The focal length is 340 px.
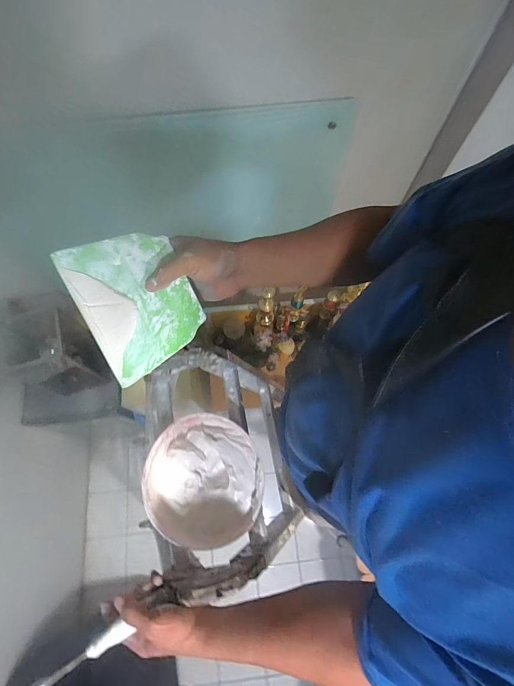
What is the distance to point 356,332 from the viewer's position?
0.332 metres

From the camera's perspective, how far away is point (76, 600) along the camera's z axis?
2.108m

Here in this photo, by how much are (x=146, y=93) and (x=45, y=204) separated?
0.550 meters

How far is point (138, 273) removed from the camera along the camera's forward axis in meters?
0.399

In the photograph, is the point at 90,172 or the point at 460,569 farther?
the point at 90,172

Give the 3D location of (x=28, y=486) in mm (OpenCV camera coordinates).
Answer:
(-1408, 880, 2095)

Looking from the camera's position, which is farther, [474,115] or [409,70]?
[474,115]

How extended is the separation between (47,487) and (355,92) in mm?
2626

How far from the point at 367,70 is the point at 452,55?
26.0 cm

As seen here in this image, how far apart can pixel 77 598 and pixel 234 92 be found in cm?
280.2

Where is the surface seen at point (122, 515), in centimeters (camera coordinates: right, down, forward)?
(-92.9, 119.5, 235.8)

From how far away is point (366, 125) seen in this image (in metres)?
1.219

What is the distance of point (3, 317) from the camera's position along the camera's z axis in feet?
4.842

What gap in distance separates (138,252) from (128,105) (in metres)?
0.960

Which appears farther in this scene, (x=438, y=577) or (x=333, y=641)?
(x=333, y=641)

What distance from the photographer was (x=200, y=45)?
82.2cm

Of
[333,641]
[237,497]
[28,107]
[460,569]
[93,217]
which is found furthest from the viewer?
[93,217]

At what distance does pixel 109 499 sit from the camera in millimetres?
2379

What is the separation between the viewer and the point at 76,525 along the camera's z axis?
7.444ft

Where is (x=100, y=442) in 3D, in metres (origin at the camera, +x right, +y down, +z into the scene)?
(-1.110, 0.710, 2.422)

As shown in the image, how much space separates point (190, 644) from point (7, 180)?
55.02 inches

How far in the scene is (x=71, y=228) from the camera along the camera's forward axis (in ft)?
4.443

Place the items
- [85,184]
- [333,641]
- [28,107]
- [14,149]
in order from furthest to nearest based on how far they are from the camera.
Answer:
[85,184], [14,149], [28,107], [333,641]
